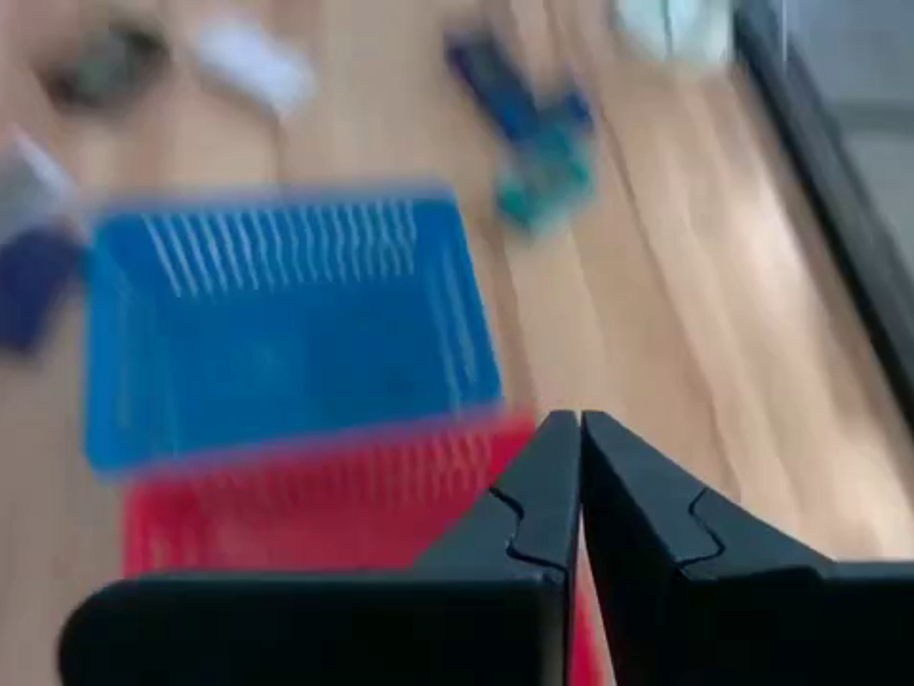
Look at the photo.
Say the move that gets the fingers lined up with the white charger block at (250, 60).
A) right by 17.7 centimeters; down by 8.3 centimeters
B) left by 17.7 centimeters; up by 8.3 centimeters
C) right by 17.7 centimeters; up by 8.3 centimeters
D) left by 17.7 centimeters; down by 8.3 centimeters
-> B
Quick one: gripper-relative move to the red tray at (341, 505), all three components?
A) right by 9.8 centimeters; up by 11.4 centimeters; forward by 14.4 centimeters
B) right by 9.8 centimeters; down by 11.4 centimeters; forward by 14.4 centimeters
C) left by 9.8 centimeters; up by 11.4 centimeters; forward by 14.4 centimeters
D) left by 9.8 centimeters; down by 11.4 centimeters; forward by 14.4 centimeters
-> D
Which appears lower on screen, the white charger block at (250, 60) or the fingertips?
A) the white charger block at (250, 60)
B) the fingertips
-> B
